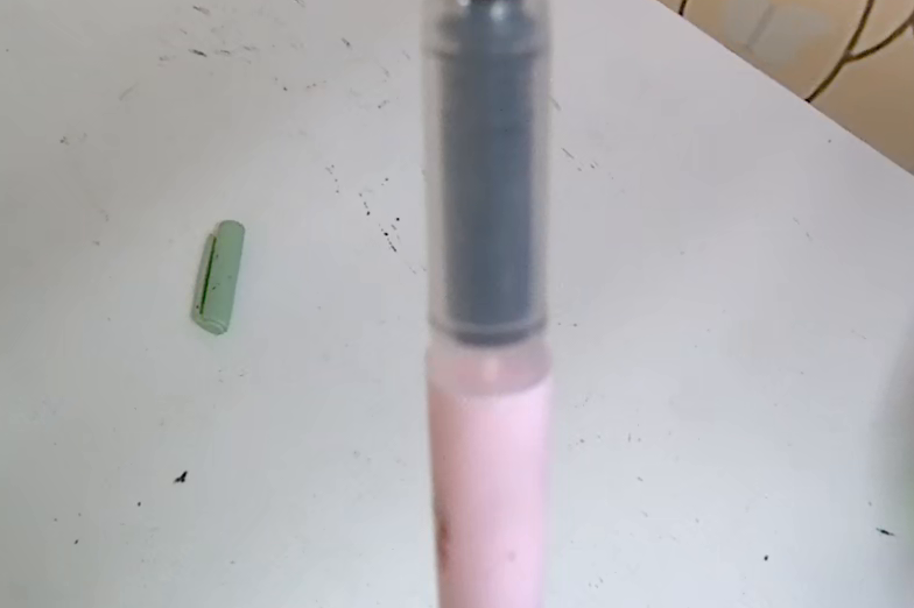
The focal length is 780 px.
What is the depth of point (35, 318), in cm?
34.8
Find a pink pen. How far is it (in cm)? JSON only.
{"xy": [482, 440], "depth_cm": 7.4}
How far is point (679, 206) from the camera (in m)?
0.494
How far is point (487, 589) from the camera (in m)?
0.079
